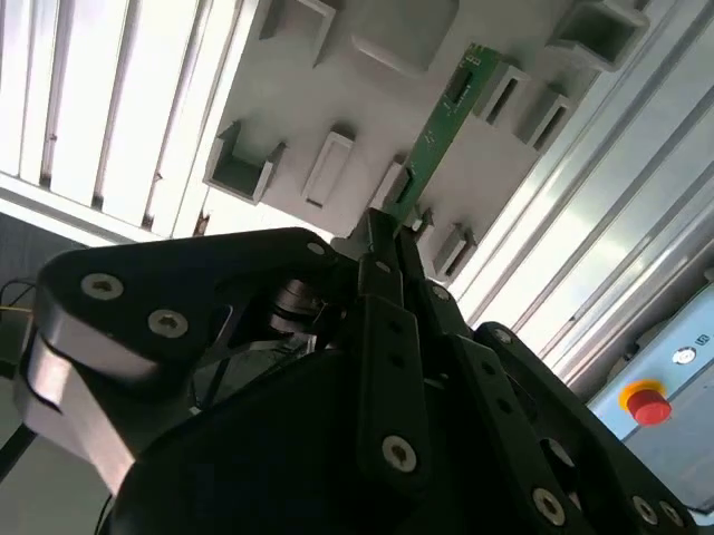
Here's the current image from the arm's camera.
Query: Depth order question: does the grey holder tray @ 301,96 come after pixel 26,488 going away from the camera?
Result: No
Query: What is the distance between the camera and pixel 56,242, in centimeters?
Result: Around 131.3 cm
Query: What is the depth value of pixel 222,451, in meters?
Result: Around 0.061 m
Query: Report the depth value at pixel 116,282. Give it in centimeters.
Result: Around 7.7 cm
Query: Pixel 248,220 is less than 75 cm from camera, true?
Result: Yes
